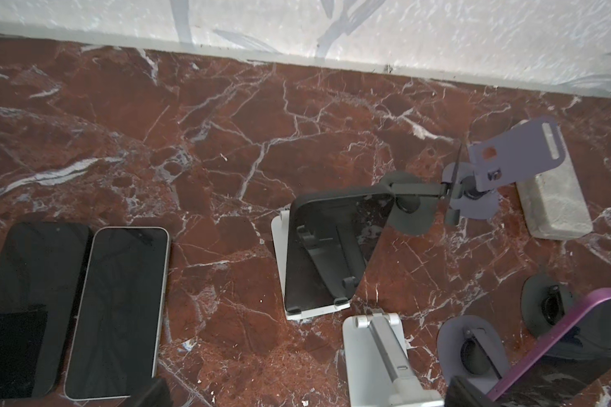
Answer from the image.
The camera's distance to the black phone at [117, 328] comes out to twenty-six centimetres.
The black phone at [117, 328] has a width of seven centimetres.
